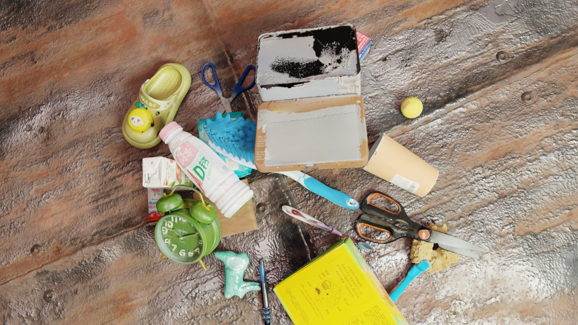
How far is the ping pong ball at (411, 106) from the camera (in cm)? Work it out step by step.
Opposite edges: (400, 107), (423, 107)
Real span across the line of sight ≈ 4.4 cm
Span in the image = 423 - 400 = 23 px
Focal length ≈ 410 px
Depth = focal length × real span / span in the image = 410 × 4.4 / 23 = 78.4 cm
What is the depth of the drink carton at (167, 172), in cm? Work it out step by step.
Opposite edges: (142, 184), (193, 184)
Real span across the line of sight ≈ 9.4 cm
Span in the image = 193 - 142 = 51 px
Depth = focal length × real span / span in the image = 410 × 9.4 / 51 = 75.6 cm
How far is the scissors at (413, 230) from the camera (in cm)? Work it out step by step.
Opposite edges: (367, 195), (481, 259)
Real span across the line of sight ≈ 23.3 cm
Span in the image = √((481 - 367)² + (259 - 195)²) = 131 px
Depth = focal length × real span / span in the image = 410 × 23.3 / 131 = 72.9 cm
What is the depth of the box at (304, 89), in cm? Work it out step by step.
Opposite edges: (317, 27), (317, 168)
Real span across the line of sight ≈ 23.4 cm
Span in the image = 168 - 27 = 141 px
Depth = focal length × real span / span in the image = 410 × 23.4 / 141 = 68.0 cm
